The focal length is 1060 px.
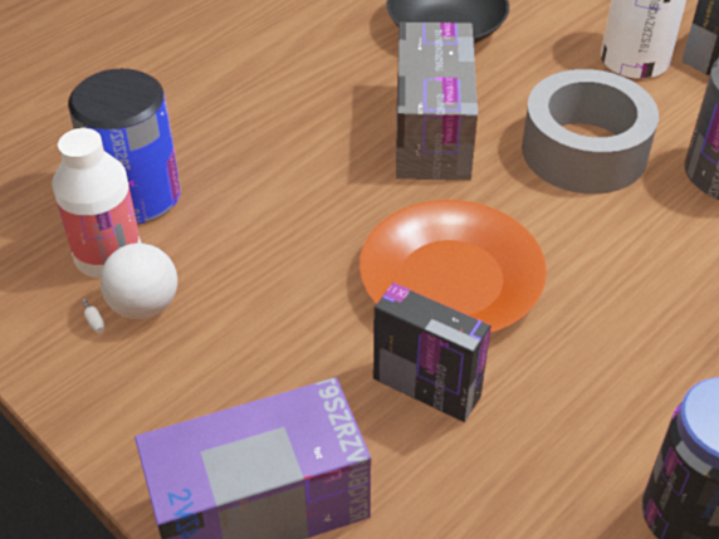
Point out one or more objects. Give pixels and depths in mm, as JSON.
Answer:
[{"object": "plug", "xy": [93, 318], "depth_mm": 799}, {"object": "can", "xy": [646, 9], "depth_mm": 951}]

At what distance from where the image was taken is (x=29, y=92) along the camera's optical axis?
100.0 centimetres

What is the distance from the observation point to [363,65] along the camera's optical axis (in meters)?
1.03

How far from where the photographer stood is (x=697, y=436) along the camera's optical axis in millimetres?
604

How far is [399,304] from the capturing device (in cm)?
71.4

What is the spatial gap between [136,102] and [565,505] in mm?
433

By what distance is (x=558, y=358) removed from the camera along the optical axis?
786 mm

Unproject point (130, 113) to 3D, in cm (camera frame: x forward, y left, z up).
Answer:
(80.6, 17.4, 11.8)

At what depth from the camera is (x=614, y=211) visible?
35.04 inches

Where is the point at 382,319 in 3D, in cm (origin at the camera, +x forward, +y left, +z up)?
(71.7, -1.6, -3.4)

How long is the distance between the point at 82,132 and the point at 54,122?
207mm

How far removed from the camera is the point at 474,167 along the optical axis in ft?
3.04

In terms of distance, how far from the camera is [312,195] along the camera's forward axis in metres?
0.90
